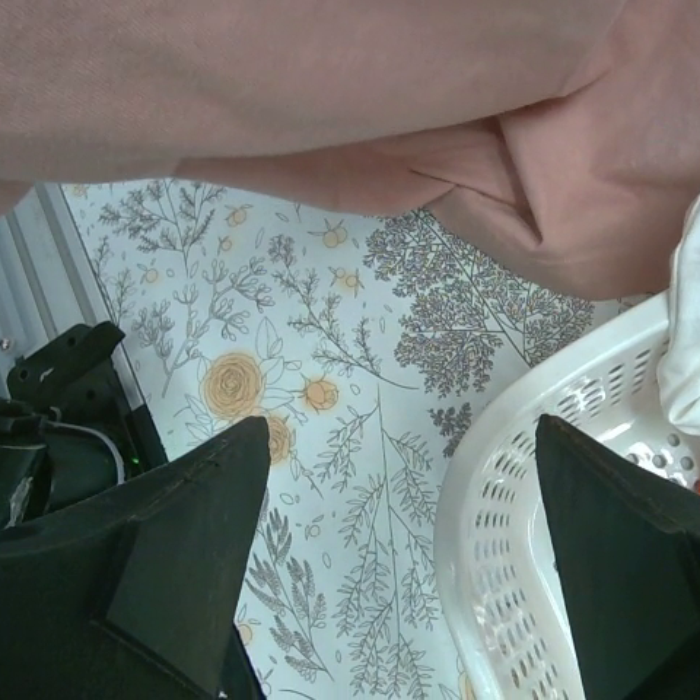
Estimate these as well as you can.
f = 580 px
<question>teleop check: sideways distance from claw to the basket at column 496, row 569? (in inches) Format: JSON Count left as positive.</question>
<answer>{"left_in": -1.5}</answer>
